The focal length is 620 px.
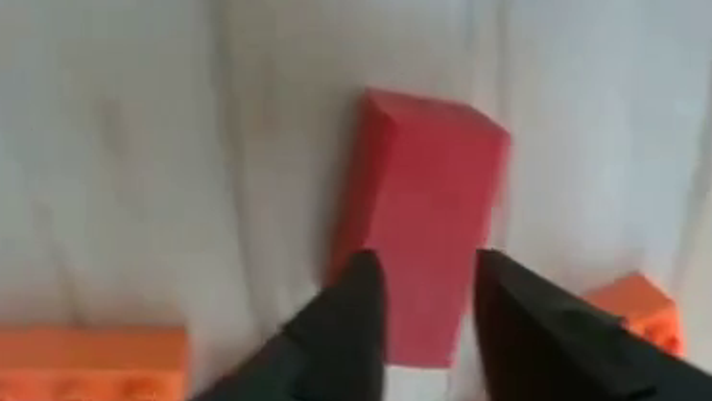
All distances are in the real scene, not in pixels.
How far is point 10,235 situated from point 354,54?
0.094 m

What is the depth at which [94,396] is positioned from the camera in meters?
0.150

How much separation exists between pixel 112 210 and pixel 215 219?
25 mm

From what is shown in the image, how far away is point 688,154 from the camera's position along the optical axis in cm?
17.3

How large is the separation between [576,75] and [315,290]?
0.295 ft

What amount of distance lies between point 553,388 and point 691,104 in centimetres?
12.8

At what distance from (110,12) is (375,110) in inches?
2.48

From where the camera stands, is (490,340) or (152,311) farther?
(152,311)

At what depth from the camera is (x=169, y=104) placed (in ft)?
0.481

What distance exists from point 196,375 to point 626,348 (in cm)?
13.3

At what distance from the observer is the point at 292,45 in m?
0.146

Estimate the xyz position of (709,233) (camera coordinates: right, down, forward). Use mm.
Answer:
(107, 10, 184)

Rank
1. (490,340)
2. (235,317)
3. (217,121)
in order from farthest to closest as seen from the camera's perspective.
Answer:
(235,317), (217,121), (490,340)

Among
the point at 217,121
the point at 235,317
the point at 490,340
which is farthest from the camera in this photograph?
the point at 235,317

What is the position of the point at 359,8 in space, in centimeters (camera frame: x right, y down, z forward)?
(0.1, -4.5, 14.5)

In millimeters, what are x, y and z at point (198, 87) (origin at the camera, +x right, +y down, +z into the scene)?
(-37, -27, 146)

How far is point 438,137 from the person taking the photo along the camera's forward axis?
0.132 metres

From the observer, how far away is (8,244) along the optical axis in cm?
15.3

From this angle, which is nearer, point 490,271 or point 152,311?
point 490,271

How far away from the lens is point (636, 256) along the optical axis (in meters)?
0.183

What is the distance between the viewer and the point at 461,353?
0.187 m

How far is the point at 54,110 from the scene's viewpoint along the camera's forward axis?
14.3cm

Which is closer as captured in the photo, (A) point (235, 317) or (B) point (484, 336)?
(B) point (484, 336)
